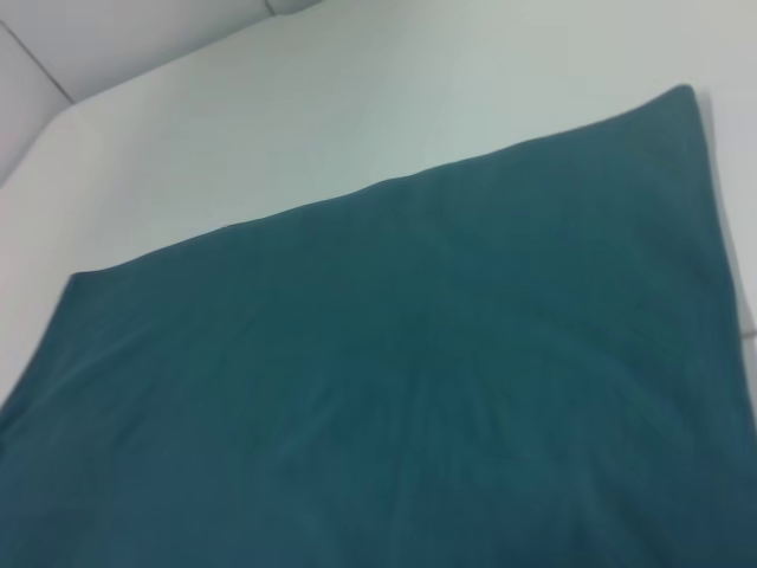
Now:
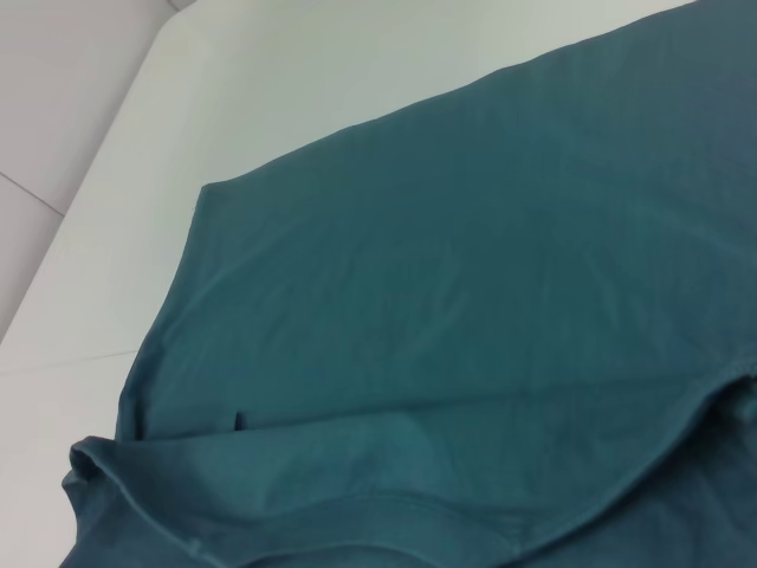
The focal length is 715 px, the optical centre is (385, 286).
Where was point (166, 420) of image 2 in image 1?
out of view
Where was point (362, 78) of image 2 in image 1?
[252, 179]
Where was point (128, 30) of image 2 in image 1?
[16, 116]
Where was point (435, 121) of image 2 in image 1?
[321, 223]
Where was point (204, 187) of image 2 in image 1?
[72, 276]
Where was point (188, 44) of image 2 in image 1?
[79, 135]
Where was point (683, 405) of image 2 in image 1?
[548, 519]
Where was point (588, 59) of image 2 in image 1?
[468, 177]
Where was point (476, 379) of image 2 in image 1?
[340, 488]
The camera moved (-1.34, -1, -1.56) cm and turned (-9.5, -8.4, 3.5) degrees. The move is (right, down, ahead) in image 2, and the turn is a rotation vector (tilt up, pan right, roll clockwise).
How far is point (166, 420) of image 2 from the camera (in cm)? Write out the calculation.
In image 1: out of view, so can't triangulate
Estimated depth: about 53.3 cm
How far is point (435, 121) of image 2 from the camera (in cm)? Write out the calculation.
In image 1: (321, 223)
Lens distortion: small
With the camera's turn undone = (321, 223) rotated by (9.5, 8.4, -3.5) degrees = (418, 102)
Parallax in y = 102 - 121 = -19 px
Pixels from centre = 102 - 286 = -184 px
Depth = (focal length * move down - pixels from centre * move ahead) / parallax = (715 * (-1) - (-184) * (-1.56)) / (-19) = (-715 - 287.04) / (-19) = -1002.04 / (-19) = 52.7 cm
